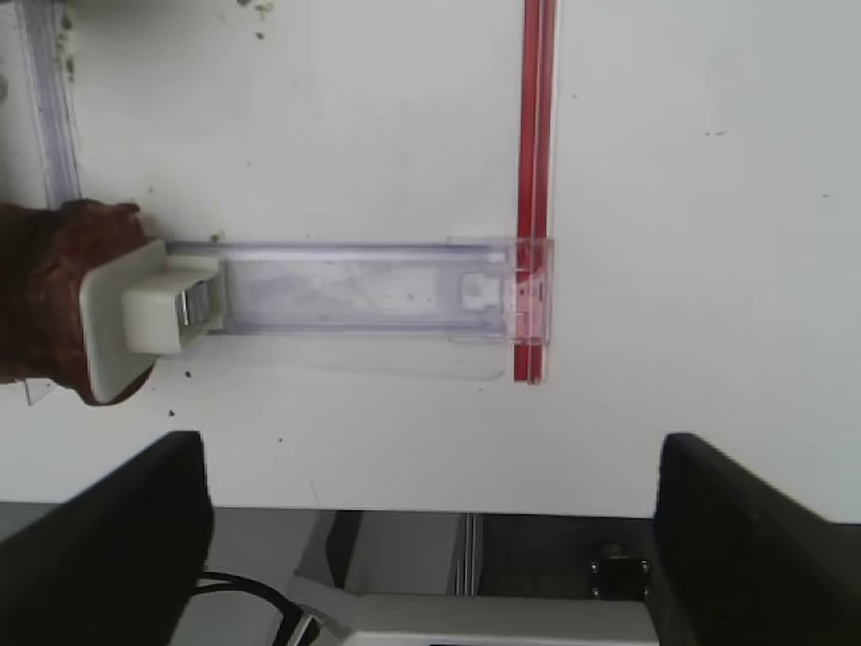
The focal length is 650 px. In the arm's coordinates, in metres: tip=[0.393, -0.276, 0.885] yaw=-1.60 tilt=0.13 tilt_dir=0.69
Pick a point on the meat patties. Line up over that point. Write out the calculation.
Meat patties: pixel (47, 296)
Spot straight below the gripper: (461, 300)
Gap right in the picture ≈ -0.111 m
Gap up in the picture ≈ 0.015 m
Picture right, in the arm's axes = (cos(yaw), sin(yaw)) = (cos(-1.60), sin(-1.60)) = (-0.029, -1.000)
Picture up, in the arm's axes = (-sin(yaw), cos(yaw)) = (1.000, -0.029)
Move = gap right × picture right + gap up × picture up = -0.111 × (-0.029, -1.000) + 0.015 × (1.000, -0.029) = (0.018, 0.111) m
New position = tip + move = (0.393, -0.276) + (0.018, 0.111) = (0.411, -0.165) m
Distance to move = √(0.018² + 0.111²) = 0.112 m
Lined up to begin with (within 0.02 m)? 0.112 ≥ 0.02, so no
